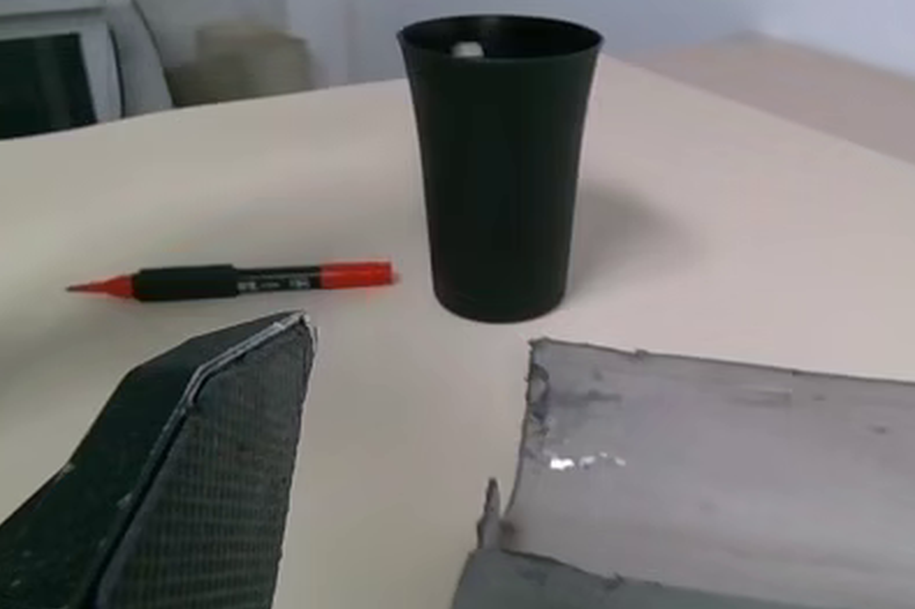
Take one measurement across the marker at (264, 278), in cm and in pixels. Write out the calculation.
Actual span ~ 14.1 cm
Edges: (68, 289), (392, 272)
Span in pixels = sqrt((392 - 68)**2 + (289 - 272)**2) = 324 px
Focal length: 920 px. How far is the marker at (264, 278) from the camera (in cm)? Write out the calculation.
Distance = focal length * actual span / span in pixels = 920 * 14.1 / 324 = 40.0 cm
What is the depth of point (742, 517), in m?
0.284
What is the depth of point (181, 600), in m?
0.067
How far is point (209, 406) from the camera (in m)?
0.073
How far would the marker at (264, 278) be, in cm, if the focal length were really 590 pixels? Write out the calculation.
Distance = focal length * actual span / span in pixels = 590 * 14.1 / 324 = 25.7 cm
